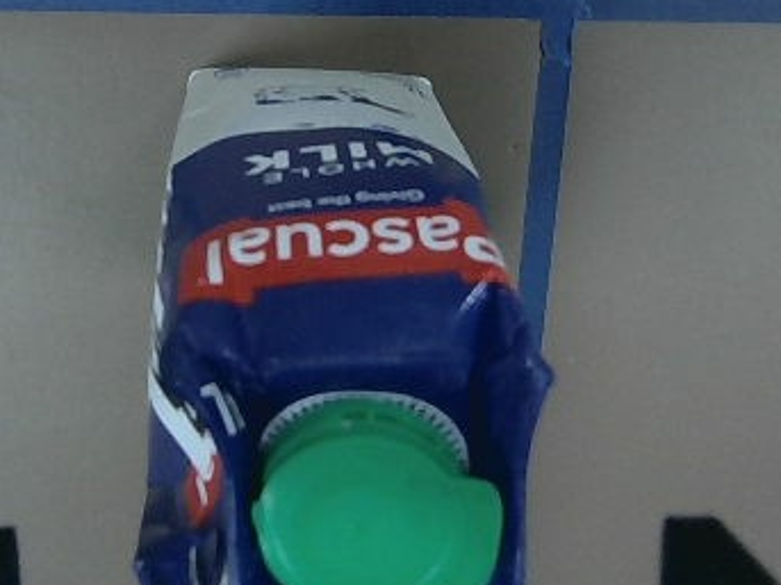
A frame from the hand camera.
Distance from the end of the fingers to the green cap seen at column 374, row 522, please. around 0.013 meters
